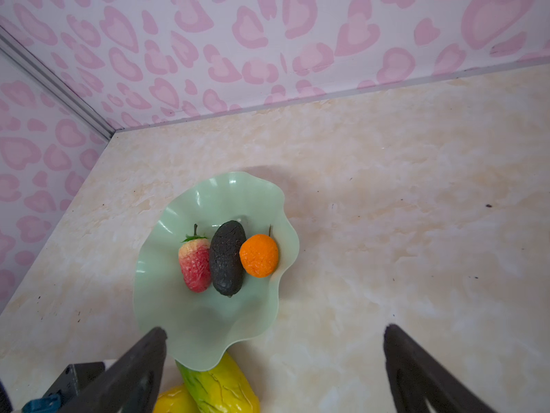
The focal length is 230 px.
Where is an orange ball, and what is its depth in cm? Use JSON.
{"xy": [259, 251], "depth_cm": 27.8}
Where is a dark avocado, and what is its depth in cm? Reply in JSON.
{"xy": [227, 271], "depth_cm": 28.8}
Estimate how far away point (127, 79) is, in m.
0.546
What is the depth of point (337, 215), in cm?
31.8
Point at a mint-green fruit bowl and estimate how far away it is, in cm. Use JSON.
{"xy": [204, 320], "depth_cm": 29.5}
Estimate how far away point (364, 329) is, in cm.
24.7
